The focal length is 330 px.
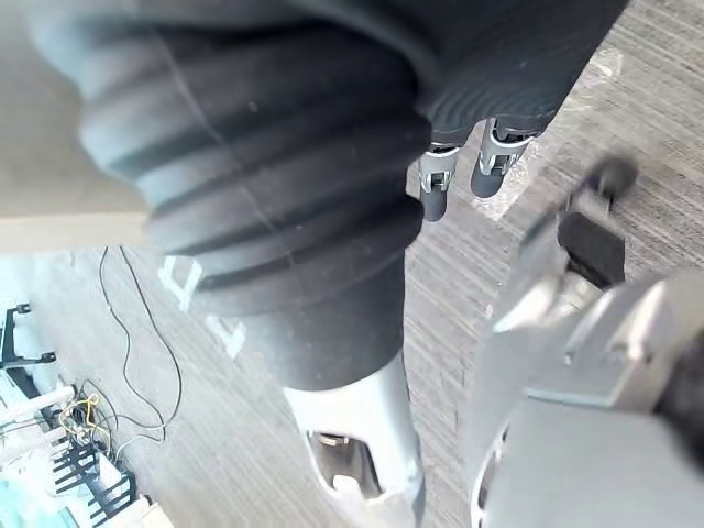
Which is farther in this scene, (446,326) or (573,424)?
(446,326)

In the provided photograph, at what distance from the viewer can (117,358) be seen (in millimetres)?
1271

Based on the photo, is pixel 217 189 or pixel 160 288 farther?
pixel 160 288

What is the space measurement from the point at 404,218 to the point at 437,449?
2.511ft

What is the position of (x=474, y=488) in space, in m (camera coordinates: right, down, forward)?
(0.059, 0.094, 0.148)

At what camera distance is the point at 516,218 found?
55.3 cm

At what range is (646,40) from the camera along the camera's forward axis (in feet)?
1.44

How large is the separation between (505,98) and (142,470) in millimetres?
1736

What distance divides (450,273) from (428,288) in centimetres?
5.2

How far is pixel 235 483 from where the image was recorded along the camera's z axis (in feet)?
3.47

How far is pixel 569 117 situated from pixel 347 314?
0.61m

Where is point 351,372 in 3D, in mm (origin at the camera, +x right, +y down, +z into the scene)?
(2, 19, 67)

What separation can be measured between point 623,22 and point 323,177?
2.126 feet

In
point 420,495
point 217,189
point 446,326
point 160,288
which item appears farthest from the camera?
point 160,288

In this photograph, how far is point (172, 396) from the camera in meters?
1.14

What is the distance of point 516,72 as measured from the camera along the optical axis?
90 millimetres

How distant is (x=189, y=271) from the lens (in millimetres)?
974

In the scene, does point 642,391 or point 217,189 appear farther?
point 642,391

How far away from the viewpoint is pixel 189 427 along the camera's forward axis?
1.12m

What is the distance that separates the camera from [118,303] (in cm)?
118.8

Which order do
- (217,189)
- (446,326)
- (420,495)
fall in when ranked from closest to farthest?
(217,189) → (420,495) → (446,326)

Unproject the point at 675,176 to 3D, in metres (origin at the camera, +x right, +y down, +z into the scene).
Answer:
(0.460, -0.140, 0.451)

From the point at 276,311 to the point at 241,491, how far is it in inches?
48.39
